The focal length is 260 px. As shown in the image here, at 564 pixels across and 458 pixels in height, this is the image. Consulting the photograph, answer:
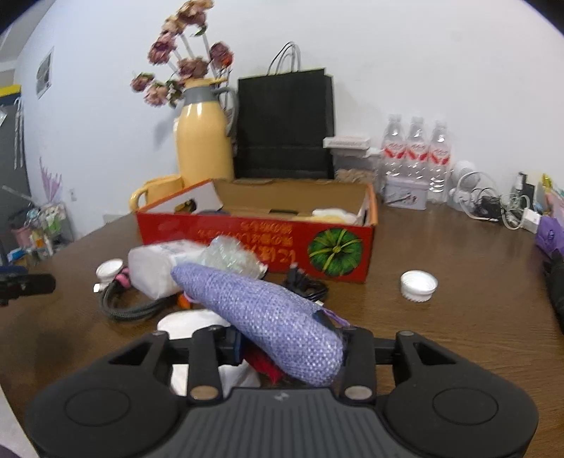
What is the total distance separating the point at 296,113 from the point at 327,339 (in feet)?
2.037

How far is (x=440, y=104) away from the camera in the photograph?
1.711 feet

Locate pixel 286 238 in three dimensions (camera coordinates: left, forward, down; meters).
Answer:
(-0.004, 0.289, -0.017)

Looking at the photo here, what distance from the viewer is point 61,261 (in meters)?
0.365

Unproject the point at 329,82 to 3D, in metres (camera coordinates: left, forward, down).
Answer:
(-0.116, 0.541, -0.425)

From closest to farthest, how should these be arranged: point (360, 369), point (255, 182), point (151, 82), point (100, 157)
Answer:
point (360, 369) → point (255, 182) → point (151, 82) → point (100, 157)

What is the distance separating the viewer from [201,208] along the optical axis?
492 millimetres

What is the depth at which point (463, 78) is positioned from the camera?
1.500 feet

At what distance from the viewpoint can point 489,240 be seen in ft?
1.307

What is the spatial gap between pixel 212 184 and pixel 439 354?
53.6 cm

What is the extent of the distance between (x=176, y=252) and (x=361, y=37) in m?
0.723

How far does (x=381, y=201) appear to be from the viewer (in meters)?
0.607

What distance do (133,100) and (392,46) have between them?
1001mm

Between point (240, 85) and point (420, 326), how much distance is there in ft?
2.297

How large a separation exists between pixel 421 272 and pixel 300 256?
14.3 cm

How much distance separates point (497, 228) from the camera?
1.492 feet

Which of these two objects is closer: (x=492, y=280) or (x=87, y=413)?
(x=87, y=413)

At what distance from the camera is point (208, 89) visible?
1.696ft

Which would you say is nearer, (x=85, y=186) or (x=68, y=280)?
(x=68, y=280)

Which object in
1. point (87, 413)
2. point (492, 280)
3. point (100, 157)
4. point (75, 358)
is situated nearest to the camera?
point (87, 413)

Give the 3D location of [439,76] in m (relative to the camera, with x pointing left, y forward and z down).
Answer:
(-0.419, 0.484, -0.475)

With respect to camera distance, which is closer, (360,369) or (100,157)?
(360,369)

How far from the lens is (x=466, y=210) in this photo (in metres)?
0.544
